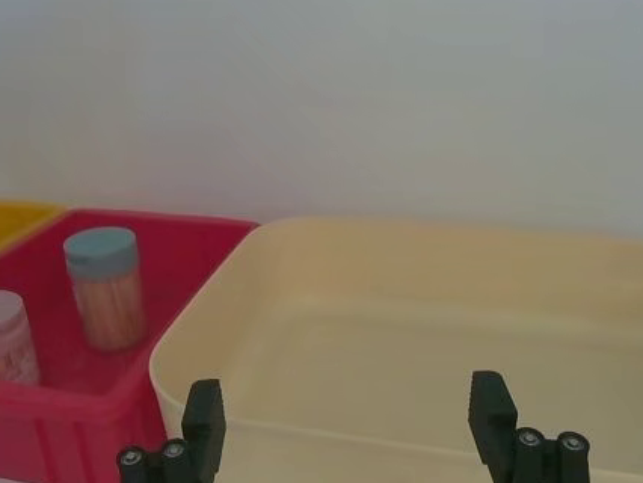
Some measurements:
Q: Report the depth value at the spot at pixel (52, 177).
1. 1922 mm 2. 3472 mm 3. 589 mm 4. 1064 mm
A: 3.
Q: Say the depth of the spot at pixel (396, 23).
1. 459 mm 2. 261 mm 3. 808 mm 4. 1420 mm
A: 1.
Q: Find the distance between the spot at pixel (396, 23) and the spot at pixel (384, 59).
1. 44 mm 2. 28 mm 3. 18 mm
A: 2.
